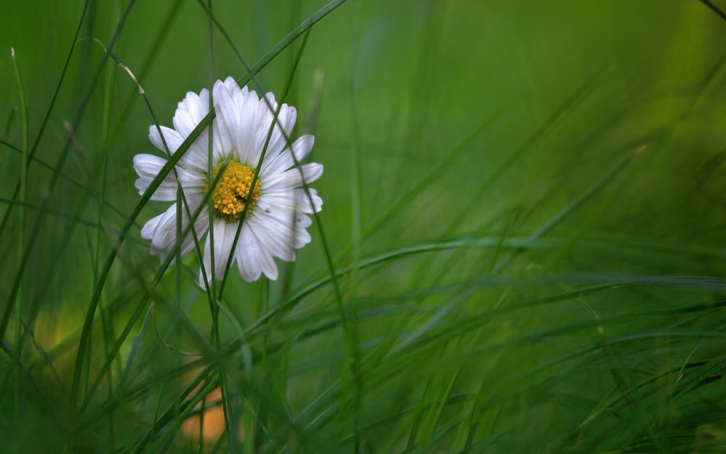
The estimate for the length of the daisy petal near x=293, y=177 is 1.3 centimeters.
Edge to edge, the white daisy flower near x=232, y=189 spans 4.1 centimeters.
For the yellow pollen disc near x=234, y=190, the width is 1.2 centimeters.
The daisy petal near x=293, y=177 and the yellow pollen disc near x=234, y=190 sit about 1.2 centimeters from each other.
